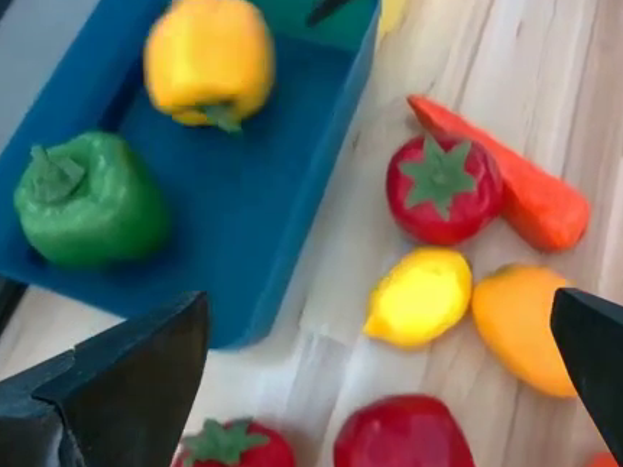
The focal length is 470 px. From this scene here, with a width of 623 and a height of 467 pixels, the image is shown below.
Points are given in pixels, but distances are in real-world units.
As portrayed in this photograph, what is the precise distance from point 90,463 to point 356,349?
0.756 feet

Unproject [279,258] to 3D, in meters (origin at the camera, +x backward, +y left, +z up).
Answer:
(-0.249, 0.016, -0.013)

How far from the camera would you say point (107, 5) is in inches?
12.91

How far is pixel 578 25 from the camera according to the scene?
340mm

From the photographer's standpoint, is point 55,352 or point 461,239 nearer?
point 461,239

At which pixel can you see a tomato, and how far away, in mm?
(445, 188), 249 mm

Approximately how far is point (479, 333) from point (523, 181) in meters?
0.097

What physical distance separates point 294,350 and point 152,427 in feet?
0.698

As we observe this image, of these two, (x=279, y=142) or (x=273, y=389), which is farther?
(x=279, y=142)

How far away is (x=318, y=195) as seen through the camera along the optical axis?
0.989ft

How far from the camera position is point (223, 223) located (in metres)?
0.328

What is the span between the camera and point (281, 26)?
0.370 metres

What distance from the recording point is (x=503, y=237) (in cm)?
29.5

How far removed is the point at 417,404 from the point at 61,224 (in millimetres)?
207

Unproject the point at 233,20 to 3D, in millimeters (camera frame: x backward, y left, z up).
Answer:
(-307, 50, 138)

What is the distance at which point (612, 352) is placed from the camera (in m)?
0.083

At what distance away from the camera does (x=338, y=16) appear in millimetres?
337

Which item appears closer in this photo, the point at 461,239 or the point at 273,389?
the point at 461,239
